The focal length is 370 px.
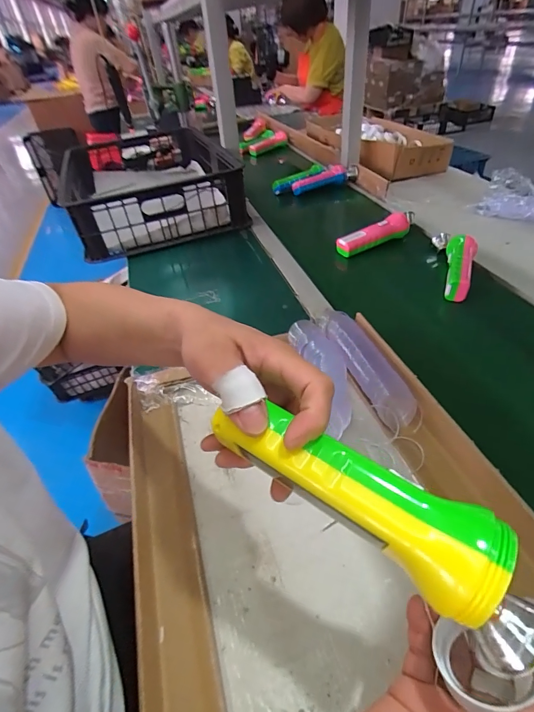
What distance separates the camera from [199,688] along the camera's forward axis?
0.950 feet

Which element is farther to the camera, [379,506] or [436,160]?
[436,160]

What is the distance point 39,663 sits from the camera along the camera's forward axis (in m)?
0.25

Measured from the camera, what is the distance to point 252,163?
4.833 feet

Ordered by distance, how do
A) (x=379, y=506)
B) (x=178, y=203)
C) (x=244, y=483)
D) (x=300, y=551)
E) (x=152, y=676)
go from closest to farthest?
(x=379, y=506) → (x=152, y=676) → (x=300, y=551) → (x=244, y=483) → (x=178, y=203)

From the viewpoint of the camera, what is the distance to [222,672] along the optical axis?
0.973ft

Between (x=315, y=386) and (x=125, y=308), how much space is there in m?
0.21

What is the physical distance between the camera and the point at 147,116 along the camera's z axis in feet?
7.45

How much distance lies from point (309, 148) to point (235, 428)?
1441 millimetres

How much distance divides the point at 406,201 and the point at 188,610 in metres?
1.00

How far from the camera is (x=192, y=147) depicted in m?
1.32

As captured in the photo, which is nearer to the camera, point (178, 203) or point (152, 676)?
point (152, 676)

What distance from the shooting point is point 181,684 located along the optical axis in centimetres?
29.2

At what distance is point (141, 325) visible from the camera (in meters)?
0.31

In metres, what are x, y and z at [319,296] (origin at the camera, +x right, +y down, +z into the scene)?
(0.098, -0.111, 0.701)

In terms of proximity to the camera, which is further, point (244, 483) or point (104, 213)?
point (104, 213)

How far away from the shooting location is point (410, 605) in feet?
0.78

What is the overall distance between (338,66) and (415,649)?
2642 millimetres

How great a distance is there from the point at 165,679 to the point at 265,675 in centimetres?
7.8

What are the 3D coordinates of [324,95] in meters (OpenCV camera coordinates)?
(0.364, -1.644, 2.364)

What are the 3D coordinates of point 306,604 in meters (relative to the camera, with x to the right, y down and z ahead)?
(0.034, 0.216, 0.326)

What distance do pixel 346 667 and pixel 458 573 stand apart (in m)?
0.19

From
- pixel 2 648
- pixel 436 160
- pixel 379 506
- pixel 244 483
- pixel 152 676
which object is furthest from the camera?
pixel 436 160
